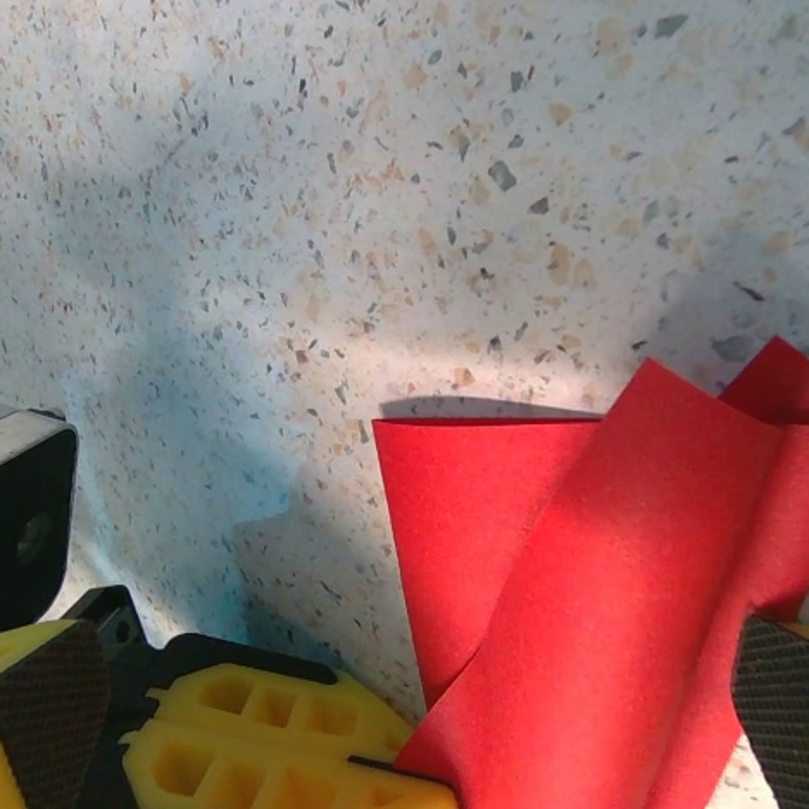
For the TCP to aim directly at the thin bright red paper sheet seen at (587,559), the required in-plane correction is 0.9 inches right and 0.4 inches up.
